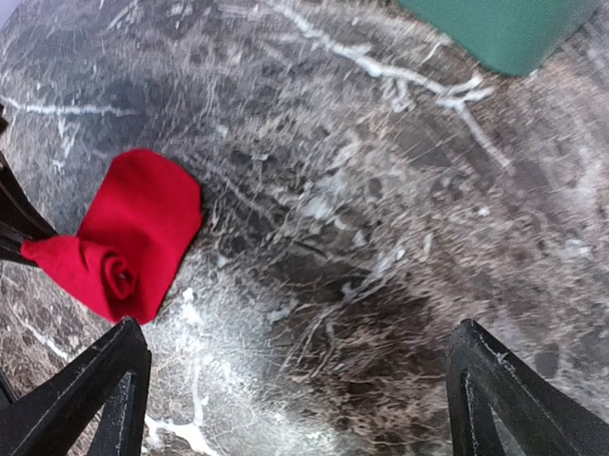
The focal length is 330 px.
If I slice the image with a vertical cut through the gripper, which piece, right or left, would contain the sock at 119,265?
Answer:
left
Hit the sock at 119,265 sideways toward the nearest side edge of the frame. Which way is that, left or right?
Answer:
left
